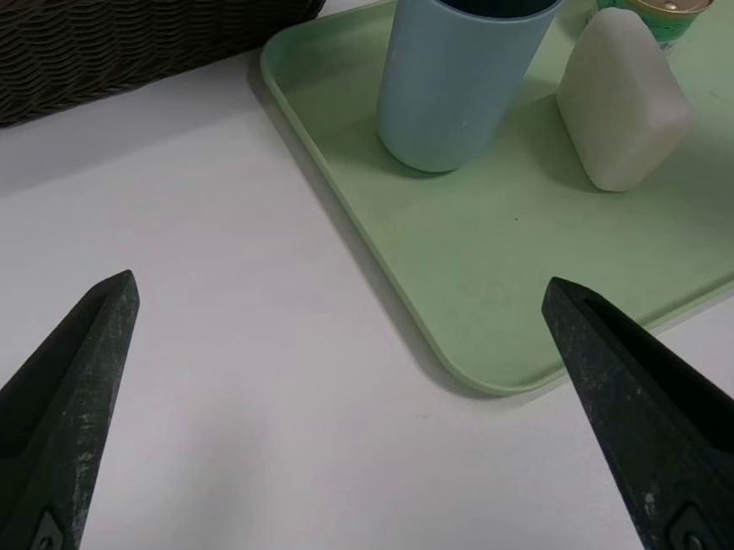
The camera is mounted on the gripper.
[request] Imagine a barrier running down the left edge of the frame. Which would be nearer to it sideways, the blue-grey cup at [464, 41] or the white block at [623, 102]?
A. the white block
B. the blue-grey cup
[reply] B
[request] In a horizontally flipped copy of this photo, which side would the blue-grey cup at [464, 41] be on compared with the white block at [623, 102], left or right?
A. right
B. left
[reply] A
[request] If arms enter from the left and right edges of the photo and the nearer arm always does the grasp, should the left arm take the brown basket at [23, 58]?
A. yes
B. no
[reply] A
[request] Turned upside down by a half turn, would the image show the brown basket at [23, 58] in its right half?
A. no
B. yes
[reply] B
